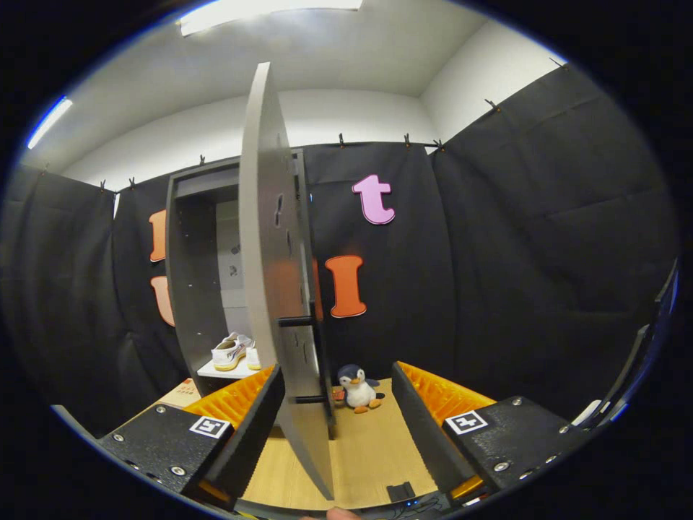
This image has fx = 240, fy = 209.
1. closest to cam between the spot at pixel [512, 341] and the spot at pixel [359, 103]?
I'd say the spot at pixel [512, 341].
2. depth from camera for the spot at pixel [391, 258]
I'd say 0.990 meters.
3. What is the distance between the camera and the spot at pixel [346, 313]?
Looks like 0.964 meters.
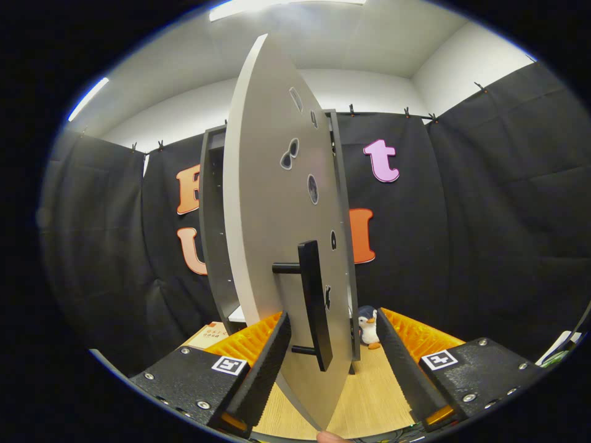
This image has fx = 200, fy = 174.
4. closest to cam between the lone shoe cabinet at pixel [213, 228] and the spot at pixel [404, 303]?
I'd say the lone shoe cabinet at pixel [213, 228].
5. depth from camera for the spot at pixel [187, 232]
I'd say 0.995 meters.
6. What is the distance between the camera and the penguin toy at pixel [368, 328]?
Looks like 0.600 meters.
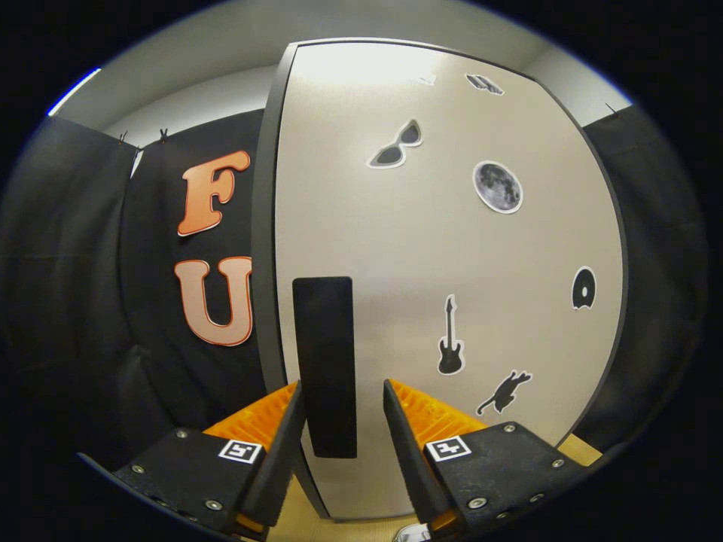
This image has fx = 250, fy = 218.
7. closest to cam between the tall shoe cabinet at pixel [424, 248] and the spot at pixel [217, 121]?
I'd say the tall shoe cabinet at pixel [424, 248].
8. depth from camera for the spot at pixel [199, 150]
I'd say 0.671 meters.
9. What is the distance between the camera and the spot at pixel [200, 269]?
Looks like 0.650 meters.
